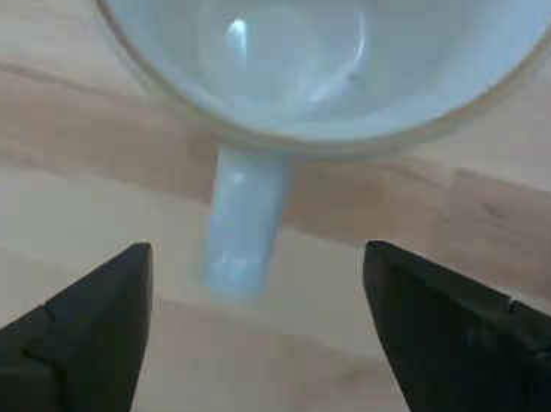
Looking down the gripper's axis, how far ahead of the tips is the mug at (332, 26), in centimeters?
11.1 cm

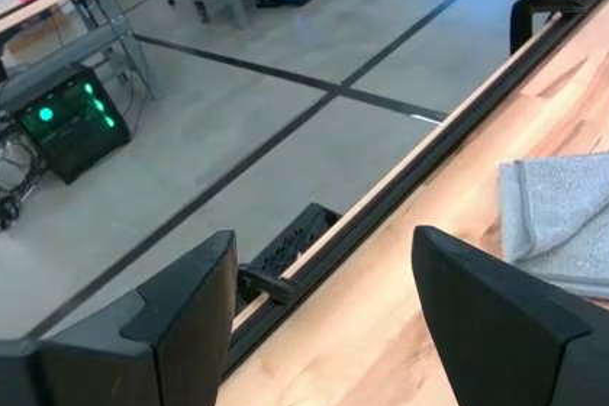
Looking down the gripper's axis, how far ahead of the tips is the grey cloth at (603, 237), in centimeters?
26.7 cm

